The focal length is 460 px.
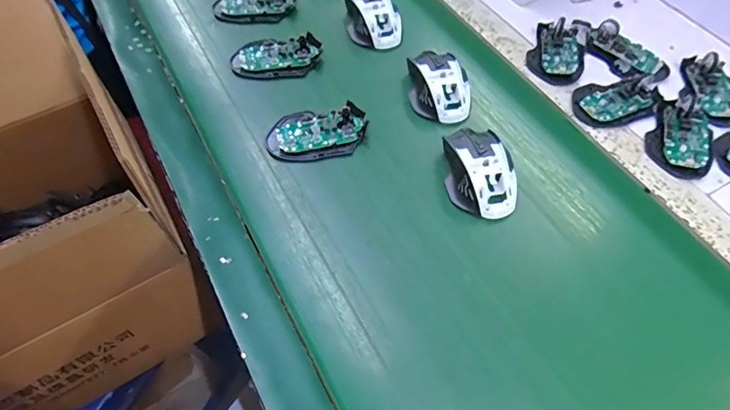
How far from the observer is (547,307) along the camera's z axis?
1.478 ft

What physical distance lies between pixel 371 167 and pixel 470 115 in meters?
0.14

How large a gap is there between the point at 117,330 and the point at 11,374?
0.364 ft

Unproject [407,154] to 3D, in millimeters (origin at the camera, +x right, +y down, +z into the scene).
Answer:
(49, -57, 530)

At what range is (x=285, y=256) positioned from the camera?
17.88 inches

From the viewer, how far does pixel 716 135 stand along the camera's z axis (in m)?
0.55

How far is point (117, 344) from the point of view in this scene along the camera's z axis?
592 millimetres

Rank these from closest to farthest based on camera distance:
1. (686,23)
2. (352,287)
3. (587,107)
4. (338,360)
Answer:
(338,360) → (352,287) → (587,107) → (686,23)

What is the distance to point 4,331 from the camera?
469 mm

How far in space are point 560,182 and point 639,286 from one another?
0.13m

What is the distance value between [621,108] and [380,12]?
33.6 centimetres

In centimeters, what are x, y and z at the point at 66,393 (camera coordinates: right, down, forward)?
(-39.4, 25.0, 60.4)

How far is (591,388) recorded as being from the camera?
42.3 cm

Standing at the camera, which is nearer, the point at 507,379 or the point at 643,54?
the point at 507,379

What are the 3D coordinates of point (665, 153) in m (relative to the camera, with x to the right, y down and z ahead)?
(0.347, -0.059, 0.526)

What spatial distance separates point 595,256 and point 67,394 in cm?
67.7

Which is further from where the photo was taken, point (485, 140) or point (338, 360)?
point (485, 140)

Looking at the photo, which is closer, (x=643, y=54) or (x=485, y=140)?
(x=485, y=140)

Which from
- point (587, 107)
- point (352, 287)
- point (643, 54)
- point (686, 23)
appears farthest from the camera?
point (686, 23)

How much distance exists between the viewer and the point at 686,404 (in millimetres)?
397

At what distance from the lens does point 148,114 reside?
57.2 cm

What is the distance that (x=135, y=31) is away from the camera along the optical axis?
25.57 inches

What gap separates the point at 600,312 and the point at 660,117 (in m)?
0.28
